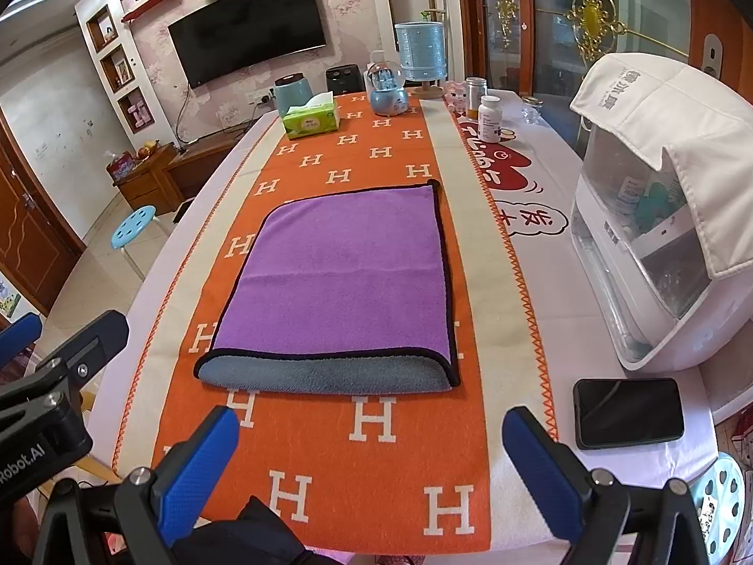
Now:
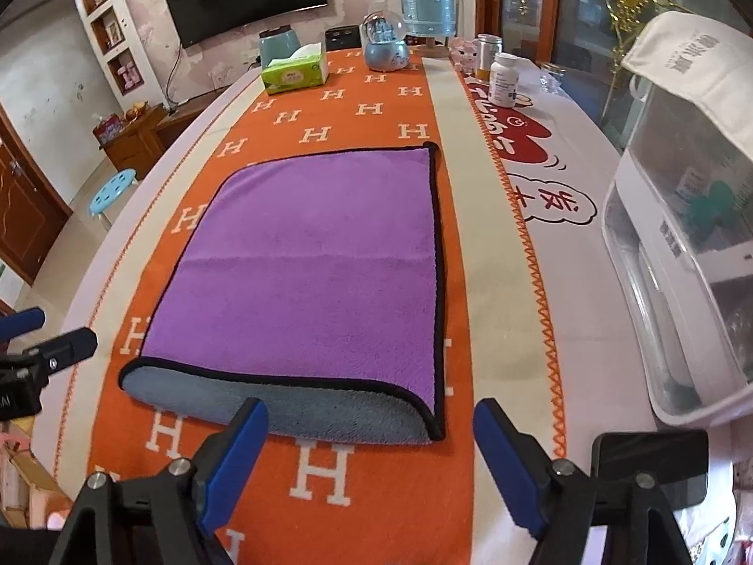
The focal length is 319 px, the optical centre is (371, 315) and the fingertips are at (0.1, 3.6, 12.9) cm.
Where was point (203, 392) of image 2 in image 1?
[275, 371]
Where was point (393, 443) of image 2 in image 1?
[424, 391]
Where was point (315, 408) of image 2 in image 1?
[366, 371]
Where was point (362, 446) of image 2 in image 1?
[401, 396]
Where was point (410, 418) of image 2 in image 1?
[435, 371]
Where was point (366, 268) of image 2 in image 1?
[392, 277]
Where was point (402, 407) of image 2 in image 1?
[429, 364]
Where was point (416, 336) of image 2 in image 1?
[433, 321]
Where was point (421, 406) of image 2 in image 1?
[442, 360]
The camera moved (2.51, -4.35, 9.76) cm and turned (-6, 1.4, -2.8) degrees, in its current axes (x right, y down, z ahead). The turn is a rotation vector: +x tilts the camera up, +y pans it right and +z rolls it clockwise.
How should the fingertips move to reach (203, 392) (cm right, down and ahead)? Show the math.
Match in image 1: (275, 371)
Lens distortion: too large to triangulate
Estimated depth ≈ 23.1 cm
Right of the camera ≈ -13.8 cm
Down from the camera ≈ 6.3 cm
From the fingertips = (right, down, depth) - fingertips = (-13.8, 6.3, 23.1) - (0.1, 3.6, 12.9) = (-13.9, 2.7, 10.2) cm
Is that point where the fingertips would close? no
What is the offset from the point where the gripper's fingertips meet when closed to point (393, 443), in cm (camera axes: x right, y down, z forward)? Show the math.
Match in image 1: (424, 391)
Lens distortion: small
With the camera's turn undone = (424, 391) rotated by (6, -1.4, 2.8) degrees = (412, 358)
Parallax in y = 358 - 443 = -85 px
Pixels from centre = 358 - 315 = 43 px
Depth = (focal length · move down - pixels from centre · move ahead) / parallax = (319 · (-4.35) - 43 · 9.76) / (-85) = (-1387.65 - 419.68) / (-85) = -1807.33 / (-85) = 21.3 cm
Right of the camera ≈ 1.6 cm
Down from the camera ≈ 9.0 cm
From the fingertips = (right, down, depth) - fingertips = (1.6, 9.0, 21.3) - (0.1, 3.6, 12.9) = (1.5, 5.4, 8.4) cm
Is that point where the fingertips would close? no
